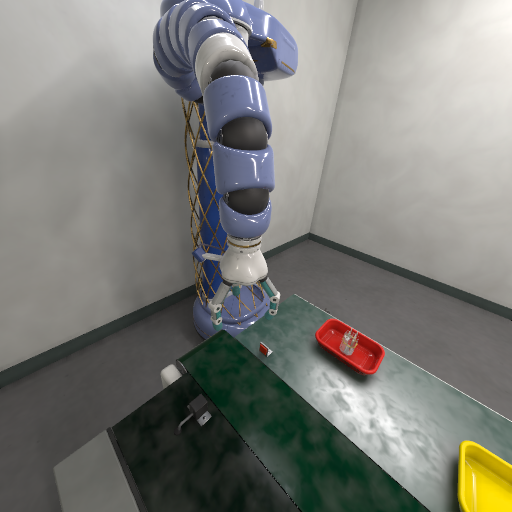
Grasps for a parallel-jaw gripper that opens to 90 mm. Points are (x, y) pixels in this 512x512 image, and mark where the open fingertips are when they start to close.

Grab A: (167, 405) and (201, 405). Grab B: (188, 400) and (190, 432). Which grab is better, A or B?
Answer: B

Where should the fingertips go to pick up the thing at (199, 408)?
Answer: [[181, 412], [216, 411]]

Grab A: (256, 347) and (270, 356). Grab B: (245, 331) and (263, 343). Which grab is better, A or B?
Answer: A

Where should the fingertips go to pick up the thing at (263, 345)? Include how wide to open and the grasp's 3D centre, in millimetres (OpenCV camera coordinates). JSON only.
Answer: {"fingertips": [[253, 346], [274, 358]], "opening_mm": 66, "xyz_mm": [20, 259, 602]}

